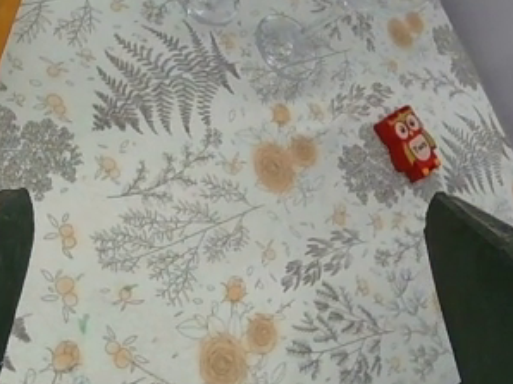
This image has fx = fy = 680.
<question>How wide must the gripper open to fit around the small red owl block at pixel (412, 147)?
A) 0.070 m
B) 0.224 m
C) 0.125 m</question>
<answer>A</answer>
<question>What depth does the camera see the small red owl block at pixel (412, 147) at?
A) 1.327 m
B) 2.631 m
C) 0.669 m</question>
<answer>C</answer>
